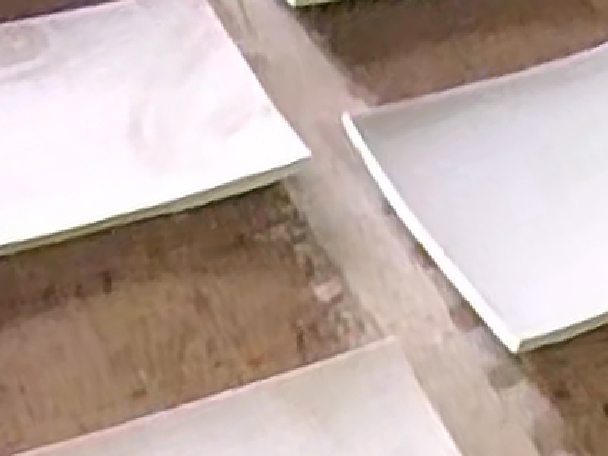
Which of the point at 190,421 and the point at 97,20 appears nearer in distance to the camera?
the point at 190,421

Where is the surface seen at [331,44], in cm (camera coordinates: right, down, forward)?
(2.2, -14.8, 97.5)

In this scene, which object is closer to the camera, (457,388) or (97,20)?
(457,388)

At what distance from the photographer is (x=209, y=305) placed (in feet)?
2.614

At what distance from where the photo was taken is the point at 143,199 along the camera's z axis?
2.718ft

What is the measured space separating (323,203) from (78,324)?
0.195m

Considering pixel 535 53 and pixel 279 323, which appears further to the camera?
pixel 535 53

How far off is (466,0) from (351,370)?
403 mm

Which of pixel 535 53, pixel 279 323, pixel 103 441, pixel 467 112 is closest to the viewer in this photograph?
pixel 103 441

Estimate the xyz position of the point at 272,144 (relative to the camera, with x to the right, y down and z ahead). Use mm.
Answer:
(-23, -60, 872)

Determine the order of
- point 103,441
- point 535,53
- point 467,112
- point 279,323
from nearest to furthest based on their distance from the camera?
1. point 103,441
2. point 279,323
3. point 467,112
4. point 535,53

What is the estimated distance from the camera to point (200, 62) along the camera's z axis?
2.999ft

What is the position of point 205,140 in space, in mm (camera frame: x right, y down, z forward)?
(-70, -63, 866)

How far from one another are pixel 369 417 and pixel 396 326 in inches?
3.69

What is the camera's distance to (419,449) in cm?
70.6

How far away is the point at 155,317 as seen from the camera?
2.579ft

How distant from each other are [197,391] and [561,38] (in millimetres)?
477

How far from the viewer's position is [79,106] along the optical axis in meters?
0.883

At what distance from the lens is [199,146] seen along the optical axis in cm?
86.2

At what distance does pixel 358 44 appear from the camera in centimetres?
97.6

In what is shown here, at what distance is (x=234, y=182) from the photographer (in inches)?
33.24

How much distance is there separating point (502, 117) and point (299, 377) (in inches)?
11.15

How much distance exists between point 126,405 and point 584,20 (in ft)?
1.799
